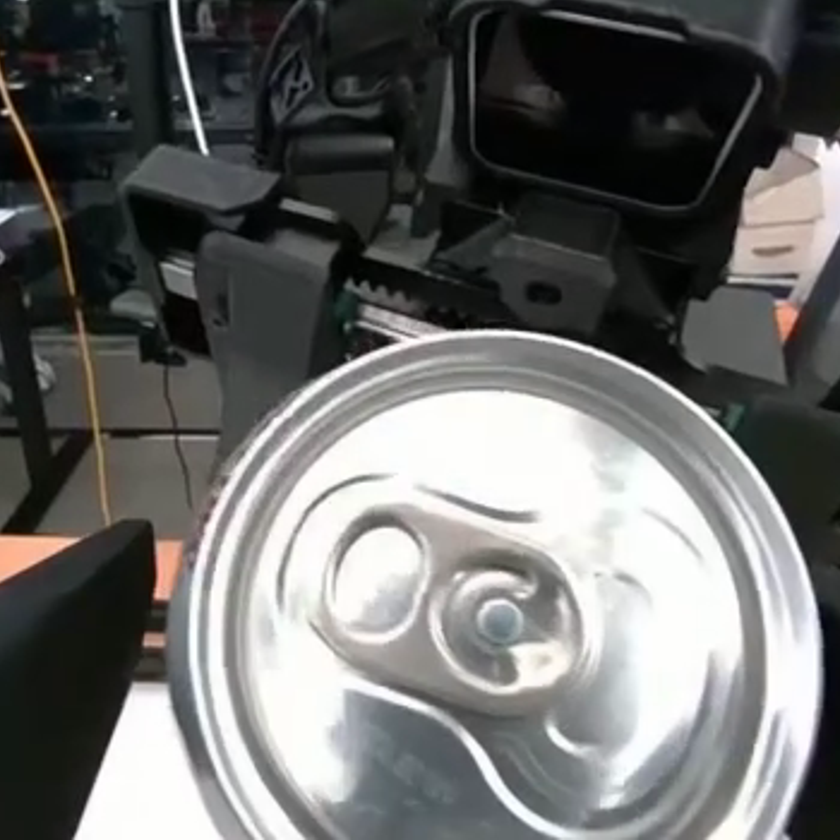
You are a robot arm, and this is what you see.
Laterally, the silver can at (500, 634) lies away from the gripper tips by 0.006 m right.
